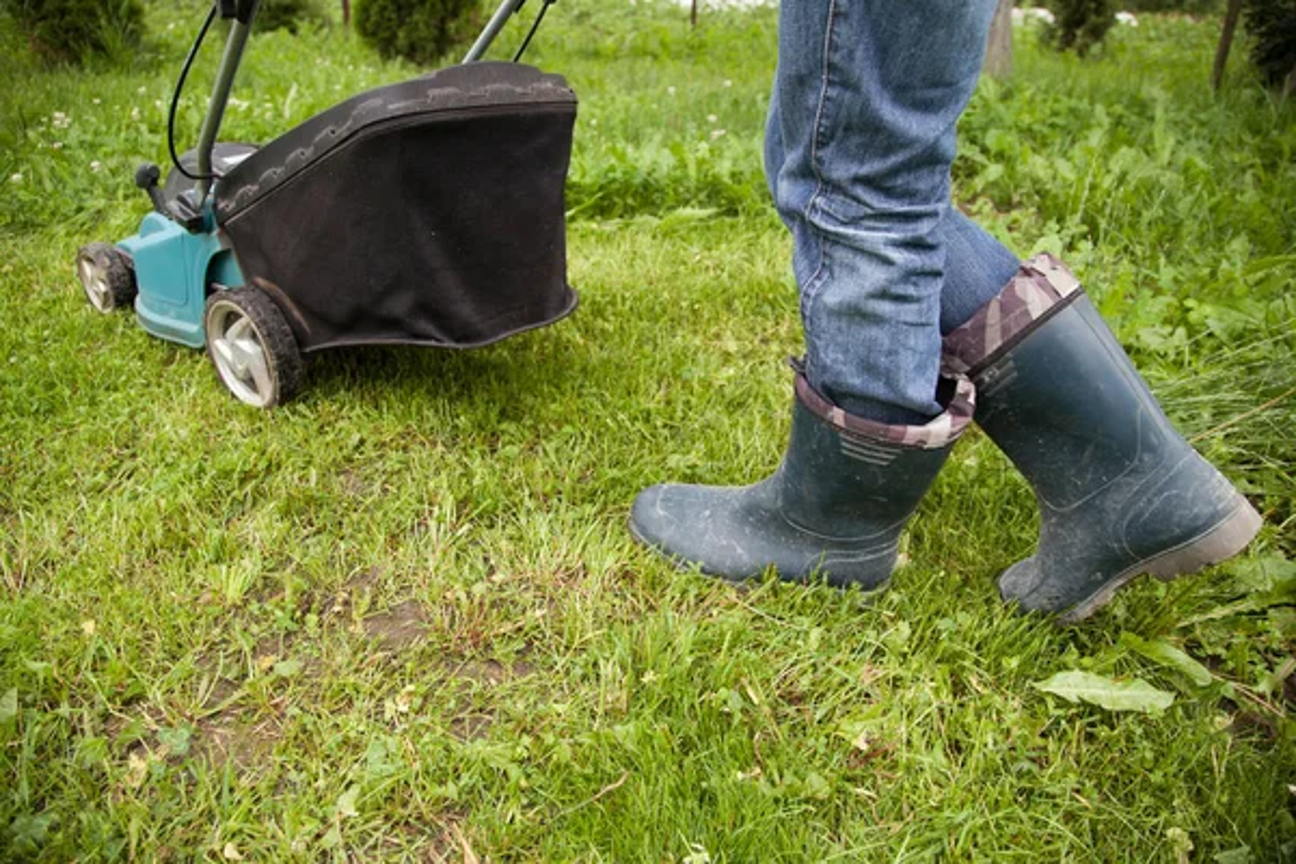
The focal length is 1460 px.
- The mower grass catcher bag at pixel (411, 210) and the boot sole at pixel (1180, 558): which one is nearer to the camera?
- The boot sole is nearer.
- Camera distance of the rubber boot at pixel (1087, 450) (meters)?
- 1.33 meters, roughly.
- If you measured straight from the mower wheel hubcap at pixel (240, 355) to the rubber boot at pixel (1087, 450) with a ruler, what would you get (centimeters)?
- It's about 104 centimeters.
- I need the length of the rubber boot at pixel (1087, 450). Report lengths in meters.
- It's about 0.30 meters long.
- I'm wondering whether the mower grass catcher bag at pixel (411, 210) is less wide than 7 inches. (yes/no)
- no
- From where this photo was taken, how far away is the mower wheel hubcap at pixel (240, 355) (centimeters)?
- 181 centimeters, roughly.
